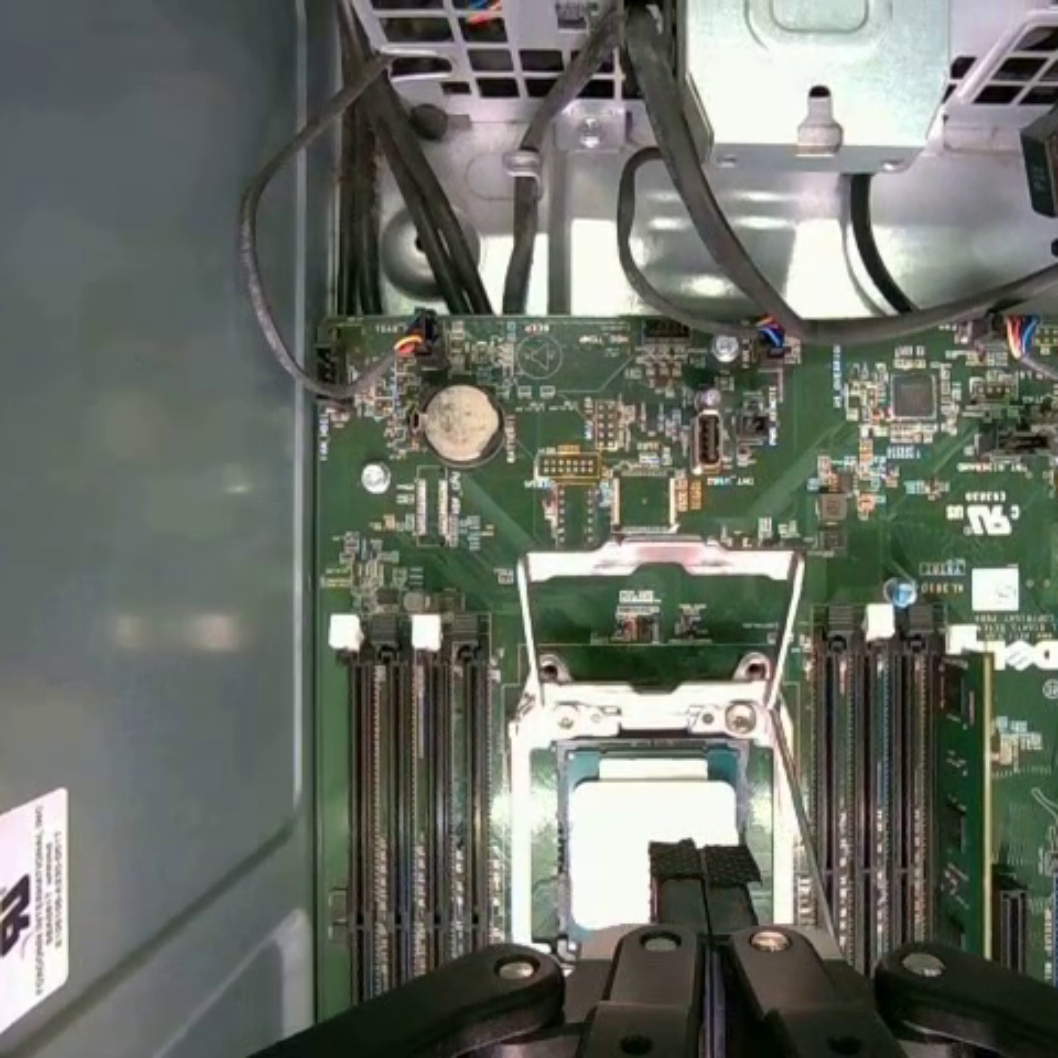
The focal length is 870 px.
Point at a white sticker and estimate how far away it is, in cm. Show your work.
Position in the image: (31, 909)
Edges: (28, 801), (28, 1010)
Size in the image = 1010 - 801 = 209 px
Physical size: about 3.0 cm
Distance = focal length * physical size / size in the image = 870 * 3.0 / 209 = 12.5 cm
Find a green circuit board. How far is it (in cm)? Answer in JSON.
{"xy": [600, 441], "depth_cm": 23.7}
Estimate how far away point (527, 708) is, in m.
0.232
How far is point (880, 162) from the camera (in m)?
0.164
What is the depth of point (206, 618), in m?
0.179
